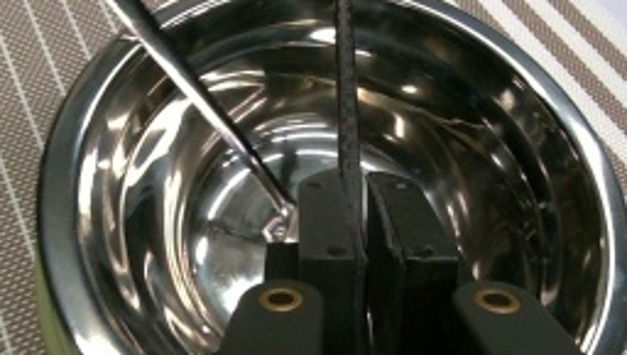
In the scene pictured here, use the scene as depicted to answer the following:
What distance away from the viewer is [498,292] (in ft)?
0.240

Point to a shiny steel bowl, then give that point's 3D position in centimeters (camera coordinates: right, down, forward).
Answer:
[476, 113], at (4.9, -1.9, 16.2)

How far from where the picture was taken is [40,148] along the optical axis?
173 mm

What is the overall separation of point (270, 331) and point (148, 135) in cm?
9.0

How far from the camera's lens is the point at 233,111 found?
0.537 feet

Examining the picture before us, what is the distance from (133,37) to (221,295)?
2.84 inches

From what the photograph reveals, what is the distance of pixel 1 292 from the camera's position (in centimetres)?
14.9

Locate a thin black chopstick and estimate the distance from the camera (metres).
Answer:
(346, 40), 0.127 metres

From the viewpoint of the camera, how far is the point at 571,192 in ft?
0.457

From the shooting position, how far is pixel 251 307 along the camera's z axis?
69 millimetres

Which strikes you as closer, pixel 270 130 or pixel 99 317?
pixel 99 317

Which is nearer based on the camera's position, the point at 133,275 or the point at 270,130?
the point at 133,275

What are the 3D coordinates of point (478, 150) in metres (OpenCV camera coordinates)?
(0.051, -0.008, 0.164)

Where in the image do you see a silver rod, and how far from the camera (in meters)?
[160, 52], 0.135 meters

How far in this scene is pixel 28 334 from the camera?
0.145 meters

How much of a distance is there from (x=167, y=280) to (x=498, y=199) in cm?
9.8

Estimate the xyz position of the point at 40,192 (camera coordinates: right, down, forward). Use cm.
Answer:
(-5.8, 0.3, 11.1)

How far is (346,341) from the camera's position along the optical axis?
0.079 metres

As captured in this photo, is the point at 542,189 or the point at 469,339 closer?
the point at 469,339

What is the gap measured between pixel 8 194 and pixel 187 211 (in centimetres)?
6.1
